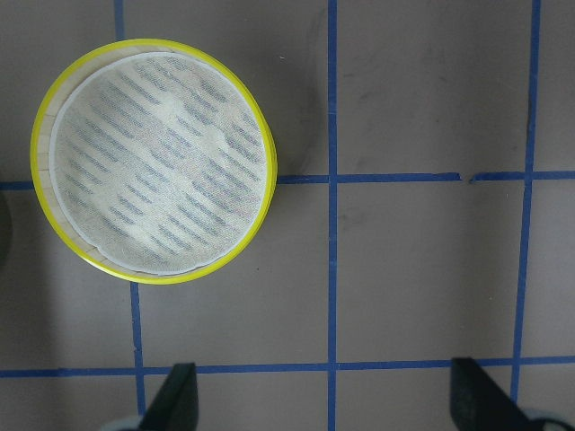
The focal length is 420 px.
Comparing pixel (528, 294) with pixel (177, 275), the object at greater depth is pixel (528, 294).
From the look of it, pixel (169, 328) is 51.8 centimetres from the camera.
The straight-line distance between pixel (358, 224) and pixel (20, 37) is 44.7 centimetres.
The distance between the lens and pixel (289, 162) is 49.3 centimetres.
Measured point to point, pixel (26, 366) and pixel (528, 294) are 64.1 centimetres apart.
The depth of pixel (20, 37) is 46.8 centimetres.
Pixel (358, 224) sits 50.5 centimetres from the camera.
Between pixel (169, 328) and pixel (289, 162), the distance is 25.5 centimetres.
